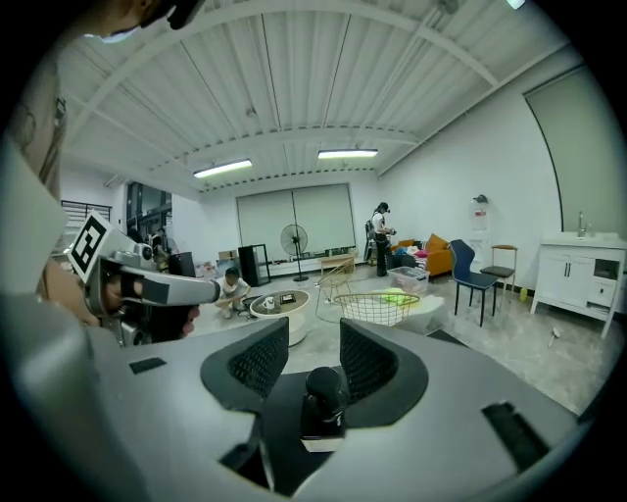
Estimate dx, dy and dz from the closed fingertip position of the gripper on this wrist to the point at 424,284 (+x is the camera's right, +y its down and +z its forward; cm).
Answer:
(169.5, 49.4, 179.5)

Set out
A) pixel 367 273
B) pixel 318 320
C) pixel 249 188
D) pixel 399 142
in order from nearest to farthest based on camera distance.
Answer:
1. pixel 318 320
2. pixel 399 142
3. pixel 367 273
4. pixel 249 188

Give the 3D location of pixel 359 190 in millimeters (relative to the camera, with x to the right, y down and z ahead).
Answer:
(1393, -1776, 4237)

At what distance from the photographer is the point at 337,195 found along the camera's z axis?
432.8 cm

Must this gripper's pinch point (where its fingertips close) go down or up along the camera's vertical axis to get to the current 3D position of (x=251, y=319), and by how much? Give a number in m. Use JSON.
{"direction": "down", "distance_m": 0.971}

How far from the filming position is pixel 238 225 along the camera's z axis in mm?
4134

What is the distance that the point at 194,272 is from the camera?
3810 millimetres

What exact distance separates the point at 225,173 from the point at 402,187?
4466 millimetres

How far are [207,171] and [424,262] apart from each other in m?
4.291

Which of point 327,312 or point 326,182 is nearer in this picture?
point 327,312

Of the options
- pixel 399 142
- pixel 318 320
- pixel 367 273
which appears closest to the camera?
pixel 318 320

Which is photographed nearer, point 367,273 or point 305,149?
point 305,149

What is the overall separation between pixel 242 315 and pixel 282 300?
1182mm

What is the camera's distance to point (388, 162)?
3399 millimetres

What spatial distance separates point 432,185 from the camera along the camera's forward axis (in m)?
2.382

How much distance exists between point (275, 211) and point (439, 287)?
167.38 inches

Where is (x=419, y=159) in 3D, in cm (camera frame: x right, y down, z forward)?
(230.6, -194.2, 250.6)

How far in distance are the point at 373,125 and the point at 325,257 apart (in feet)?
10.765

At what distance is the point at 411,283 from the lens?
76.40 inches

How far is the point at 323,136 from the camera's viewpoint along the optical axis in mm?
2148

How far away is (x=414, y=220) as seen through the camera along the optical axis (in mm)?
3100

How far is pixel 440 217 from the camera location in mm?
2351

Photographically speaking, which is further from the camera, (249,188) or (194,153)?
(249,188)

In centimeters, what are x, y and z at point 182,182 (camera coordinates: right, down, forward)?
(-337.4, -170.4, 288.5)

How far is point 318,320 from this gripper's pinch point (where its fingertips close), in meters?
1.831

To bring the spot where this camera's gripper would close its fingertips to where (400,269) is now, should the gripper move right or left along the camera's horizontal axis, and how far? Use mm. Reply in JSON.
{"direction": "right", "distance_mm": 1574}

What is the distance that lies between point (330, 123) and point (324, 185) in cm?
225.2
